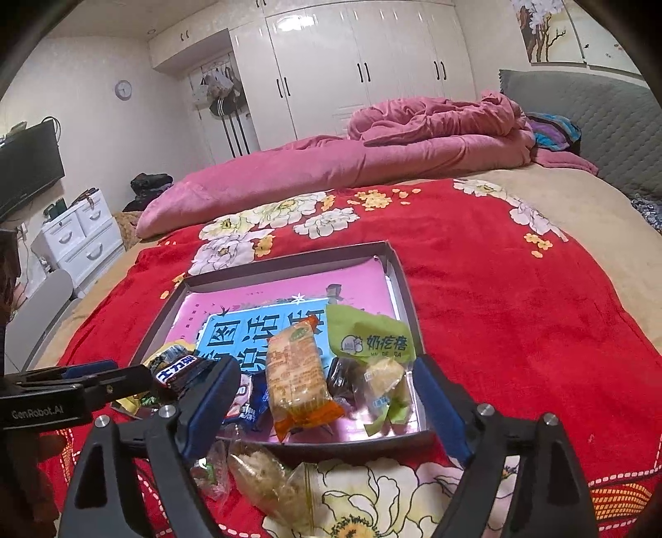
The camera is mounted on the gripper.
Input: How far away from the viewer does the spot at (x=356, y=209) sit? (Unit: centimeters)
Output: around 43.0cm
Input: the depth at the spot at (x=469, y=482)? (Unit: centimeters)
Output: around 4.3cm
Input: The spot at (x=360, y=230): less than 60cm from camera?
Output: yep
